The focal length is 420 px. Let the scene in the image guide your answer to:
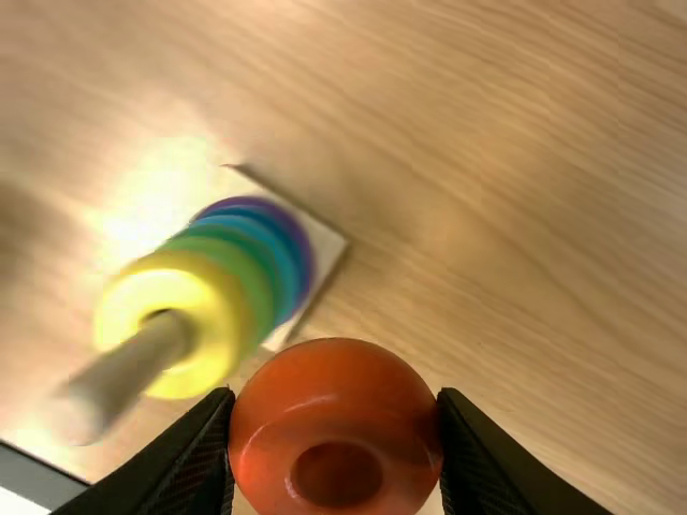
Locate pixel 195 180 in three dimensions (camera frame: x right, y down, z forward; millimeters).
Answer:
(-87, -49, 258)

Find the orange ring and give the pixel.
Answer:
[327,381]

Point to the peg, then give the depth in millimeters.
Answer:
(133,369), 103 millimeters

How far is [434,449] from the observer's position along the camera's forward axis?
0.270 ft

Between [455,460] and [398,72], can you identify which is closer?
[455,460]

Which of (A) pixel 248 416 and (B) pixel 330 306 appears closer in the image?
(A) pixel 248 416

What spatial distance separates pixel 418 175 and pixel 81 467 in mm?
314

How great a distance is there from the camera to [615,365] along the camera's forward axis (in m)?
0.278

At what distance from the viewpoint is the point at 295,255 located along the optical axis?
207mm

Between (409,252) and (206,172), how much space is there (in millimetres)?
136

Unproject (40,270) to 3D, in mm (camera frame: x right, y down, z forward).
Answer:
(-195, 8, 271)

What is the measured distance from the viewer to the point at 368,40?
0.790ft

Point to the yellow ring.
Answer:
[118, 307]

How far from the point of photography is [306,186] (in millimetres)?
258

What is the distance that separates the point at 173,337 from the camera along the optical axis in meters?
0.121

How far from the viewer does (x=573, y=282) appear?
0.876 feet

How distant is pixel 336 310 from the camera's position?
27.3 cm

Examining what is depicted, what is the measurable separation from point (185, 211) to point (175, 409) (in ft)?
0.454

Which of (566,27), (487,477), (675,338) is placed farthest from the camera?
(675,338)

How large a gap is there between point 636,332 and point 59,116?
0.393 m
